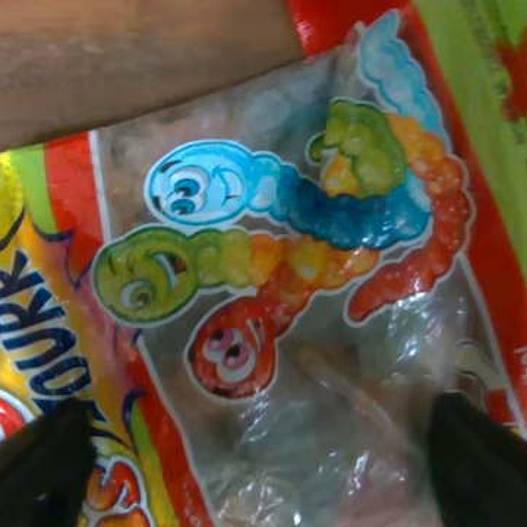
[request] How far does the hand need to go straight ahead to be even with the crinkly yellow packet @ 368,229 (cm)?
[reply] 1.5 centimetres
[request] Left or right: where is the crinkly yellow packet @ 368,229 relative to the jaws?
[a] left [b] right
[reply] b
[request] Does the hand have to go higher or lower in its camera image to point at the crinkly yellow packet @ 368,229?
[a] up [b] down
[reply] a
